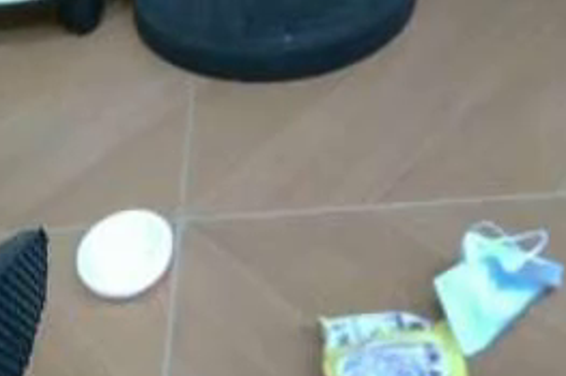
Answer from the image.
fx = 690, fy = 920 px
> Looking at the white disc, how wide is it in cm? Use a full sentence.
A grasp on the white disc requires a jaw opening of about 9.7 centimetres.
> Kindly provide the distance between the yellow crumpled wrapper and the white disc. Report lengths in cm. Use a full sentence.
The yellow crumpled wrapper and the white disc sit about 27.6 centimetres from each other.
> please estimate depth for the pale folded scrap
Report lengths in cm. Use a full sentence.
The depth of the pale folded scrap is 60.0 centimetres.
